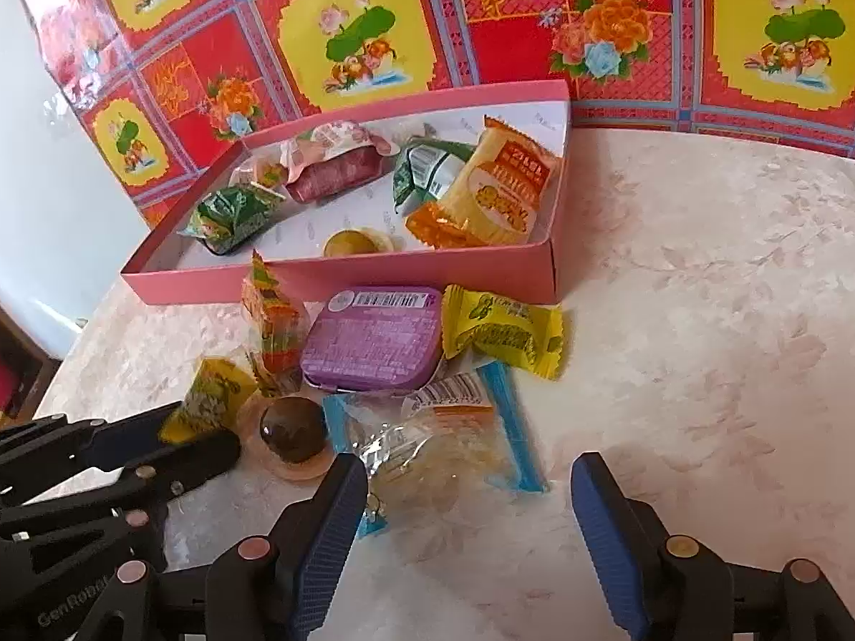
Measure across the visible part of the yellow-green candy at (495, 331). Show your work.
True size: about 4.5 cm
Opposite edges: (443, 321), (567, 345)
Size in pixels = sqrt((567 - 443)^2 + (345 - 321)^2) = 126 px
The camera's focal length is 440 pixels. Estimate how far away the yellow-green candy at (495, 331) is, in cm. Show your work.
Distance = focal length * true size / size in pixels = 440 * 4.5 / 126 = 15.7 cm
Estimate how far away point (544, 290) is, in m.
0.166
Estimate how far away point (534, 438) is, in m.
0.140
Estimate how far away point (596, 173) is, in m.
0.225
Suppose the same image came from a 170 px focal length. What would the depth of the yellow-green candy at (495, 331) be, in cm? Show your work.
Distance = focal length * true size / size in pixels = 170 * 4.5 / 126 = 6.1 cm
